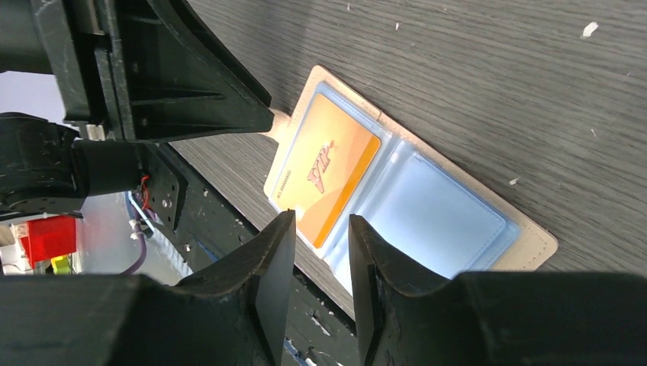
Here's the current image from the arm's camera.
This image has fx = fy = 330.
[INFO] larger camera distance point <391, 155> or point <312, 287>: Point <312, 287>
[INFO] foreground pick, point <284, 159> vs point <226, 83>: Point <226, 83>
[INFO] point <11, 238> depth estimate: 106.4 centimeters
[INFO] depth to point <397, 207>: 17.5 centimeters
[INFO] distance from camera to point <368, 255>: 9.4 centimeters
